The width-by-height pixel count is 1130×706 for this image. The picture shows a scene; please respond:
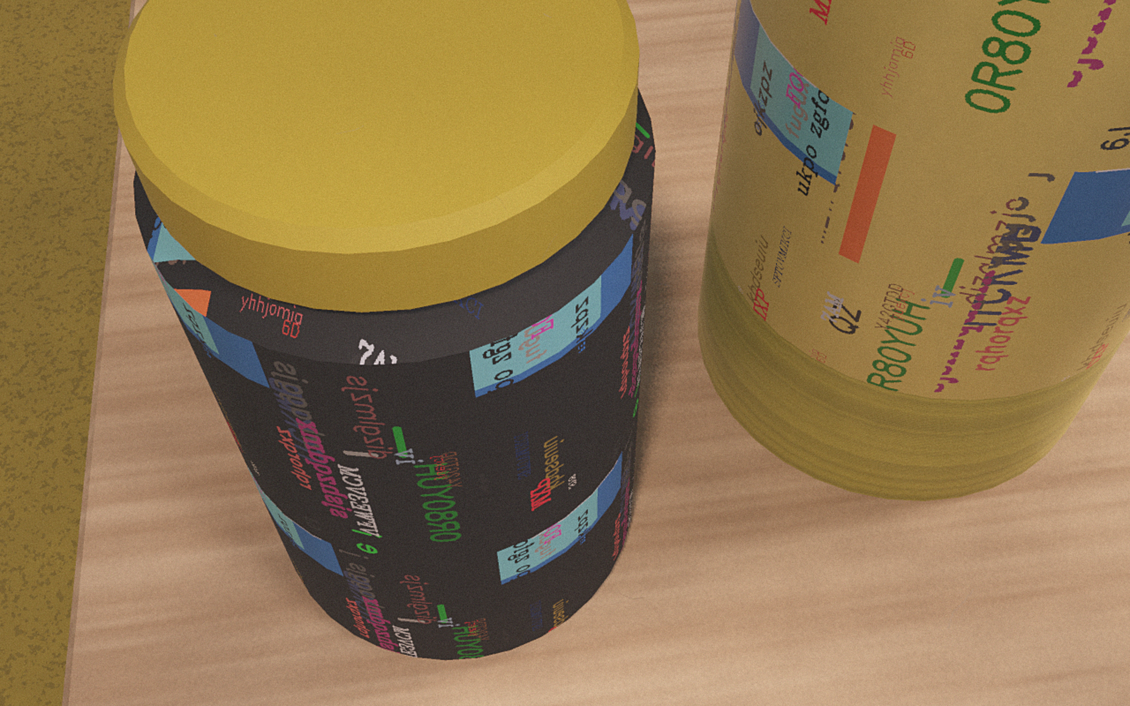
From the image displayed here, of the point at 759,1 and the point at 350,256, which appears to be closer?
the point at 350,256

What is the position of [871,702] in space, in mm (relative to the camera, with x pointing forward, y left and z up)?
(234, -59, -67)

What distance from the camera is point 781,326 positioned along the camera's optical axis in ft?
0.759

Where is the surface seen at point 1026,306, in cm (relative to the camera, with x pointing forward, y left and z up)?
(20.1, -7.6, 0.8)

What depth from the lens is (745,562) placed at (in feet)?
0.822

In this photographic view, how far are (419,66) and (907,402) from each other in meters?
0.121

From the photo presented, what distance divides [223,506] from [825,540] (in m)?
0.127

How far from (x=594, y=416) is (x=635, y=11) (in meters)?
0.194

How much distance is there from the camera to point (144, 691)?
9.33 inches

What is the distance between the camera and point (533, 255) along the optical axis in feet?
0.485

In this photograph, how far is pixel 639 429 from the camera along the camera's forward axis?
26.9 centimetres

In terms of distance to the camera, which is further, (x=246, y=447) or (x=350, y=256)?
(x=246, y=447)

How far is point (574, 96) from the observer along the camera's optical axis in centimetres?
14.8

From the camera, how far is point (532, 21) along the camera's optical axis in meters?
0.156

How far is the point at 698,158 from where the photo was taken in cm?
31.4

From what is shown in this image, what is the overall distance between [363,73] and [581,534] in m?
0.095

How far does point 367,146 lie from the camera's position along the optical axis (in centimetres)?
14.4

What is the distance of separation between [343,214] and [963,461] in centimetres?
15.4

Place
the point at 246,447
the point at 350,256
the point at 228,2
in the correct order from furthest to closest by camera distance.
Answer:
1. the point at 246,447
2. the point at 228,2
3. the point at 350,256

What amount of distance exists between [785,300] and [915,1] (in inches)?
2.92

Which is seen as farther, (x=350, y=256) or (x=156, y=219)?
(x=156, y=219)

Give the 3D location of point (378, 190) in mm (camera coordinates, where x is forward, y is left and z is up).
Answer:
(140, 21, 19)

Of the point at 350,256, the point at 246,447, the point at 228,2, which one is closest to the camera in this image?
the point at 350,256
